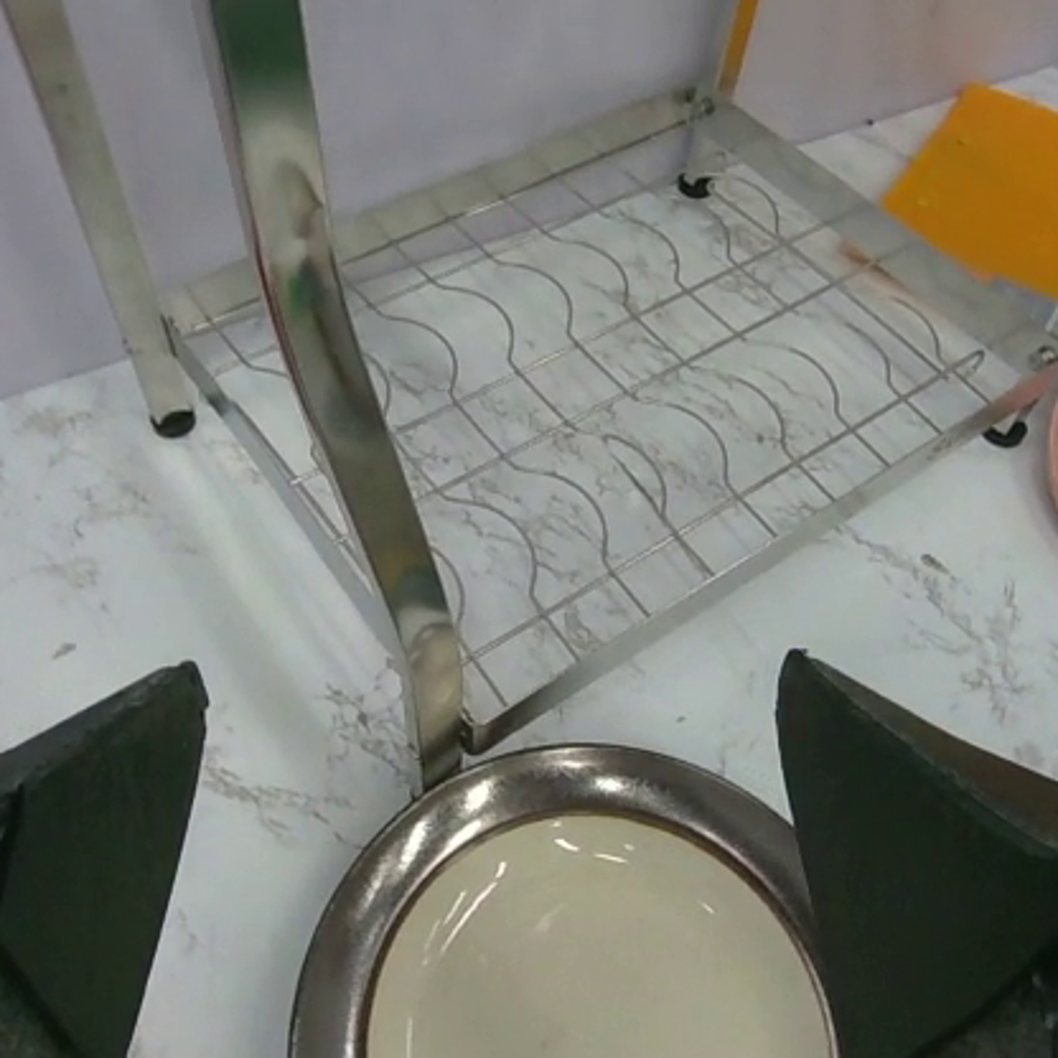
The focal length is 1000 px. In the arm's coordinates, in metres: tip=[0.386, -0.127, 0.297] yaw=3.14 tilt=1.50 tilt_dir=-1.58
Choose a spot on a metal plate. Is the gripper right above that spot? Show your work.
Metal plate: pixel (632, 784)
Going straight down, the gripper lands at: (488, 1037)
Offset right in the image ≈ 0.059 m
Offset up in the image ≈ 0.091 m
Image right, in the arm's axes = (cos(yaw), sin(yaw)) = (cos(3.14), sin(3.14)) = (-1.000, 0.002)
Image up, in the arm's axes = (-sin(yaw), cos(yaw)) = (-0.002, -1.000)
Move = offset right * image right + offset up * image up = 0.059 * (-1.000, 0.002) + 0.091 * (-0.002, -1.000) = (-0.059, -0.091) m
Goal = tip + move = (0.386, -0.127) + (-0.059, -0.091) = (0.327, -0.218) m
Length of the move = sqrt((-0.059)^2 + (-0.091)^2) = 0.108 m
Lined up (within 0.02 m)? 0.108 >= 0.02, so no
